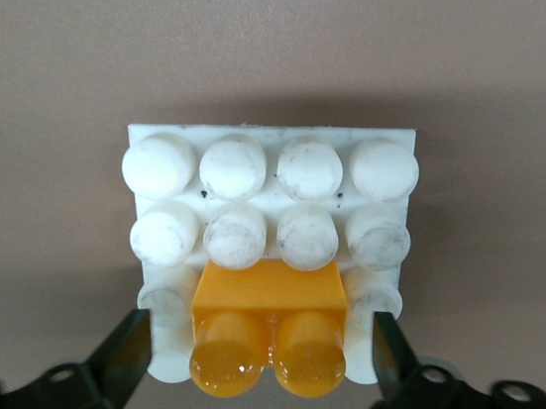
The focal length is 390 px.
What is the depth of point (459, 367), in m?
0.22
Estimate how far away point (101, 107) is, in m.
0.17
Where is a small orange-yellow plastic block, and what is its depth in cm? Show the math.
Location: (270, 314)
Endpoints: (194, 328), (344, 328)
Size in the image = 344 - 194 = 150 px
Real size ≈ 6.0 cm
Depth = focal length × real size / size in the image = 390 × 6.0 / 150 = 15.6 cm
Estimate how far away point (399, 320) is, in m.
0.21
